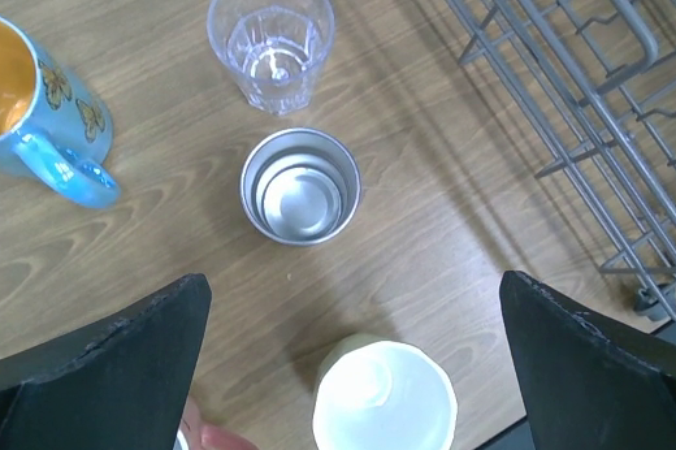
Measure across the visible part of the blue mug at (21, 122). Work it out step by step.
Physical span ≈ 7.9 cm
Opposite edges: (3, 171), (48, 53)
Span in pixels = √((48 − 3)² + (171 − 53)²) = 126 px
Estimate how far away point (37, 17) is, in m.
0.408
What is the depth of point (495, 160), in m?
0.428
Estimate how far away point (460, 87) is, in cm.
43.3
